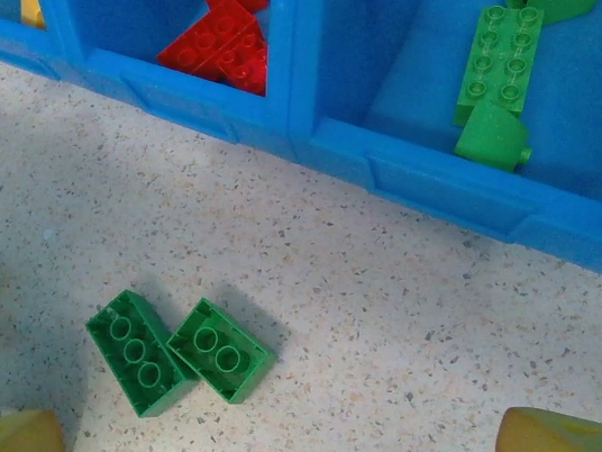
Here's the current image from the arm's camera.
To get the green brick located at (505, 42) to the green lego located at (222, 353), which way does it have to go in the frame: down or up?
down
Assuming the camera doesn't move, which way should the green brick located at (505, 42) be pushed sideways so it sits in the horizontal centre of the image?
left
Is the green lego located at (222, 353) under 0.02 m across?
nope
